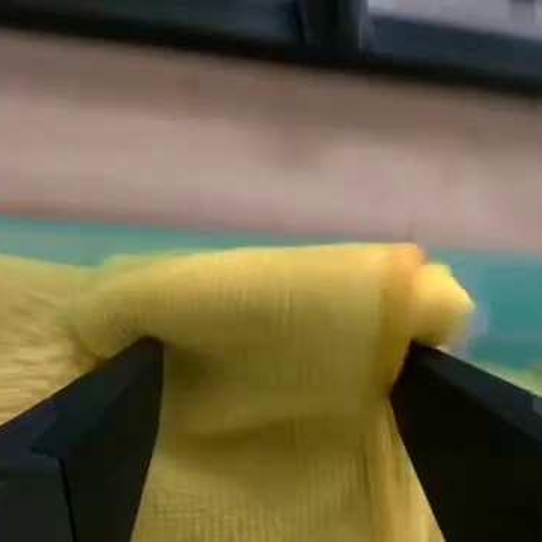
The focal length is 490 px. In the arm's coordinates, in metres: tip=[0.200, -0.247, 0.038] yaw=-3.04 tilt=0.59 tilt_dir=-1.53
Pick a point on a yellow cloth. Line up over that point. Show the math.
Yellow cloth: at (309, 487)
Spot straight below the gripper: (277, 357)
Gap right in the picture ≈ 0.008 m
Gap up in the picture ≈ -0.029 m
Picture right, in the arm's axes = (cos(yaw), sin(yaw)) = (cos(-3.04), sin(-3.04)) = (-0.995, -0.101)
Picture up, in the arm's axes = (-sin(yaw), cos(yaw)) = (0.101, -0.995)
Move = gap right · picture right + gap up · picture up = 0.008 · (-0.995, -0.101) + (-0.029) · (0.101, -0.995) = (-0.011, 0.028) m
New position = tip + move = (0.200, -0.247) + (-0.011, 0.028) = (0.189, -0.219) m
Length of the move = √((-0.011)² + 0.028²) = 0.030 m
Lined up before the move (within 0.02 m)? 0.030 ≥ 0.02, so no
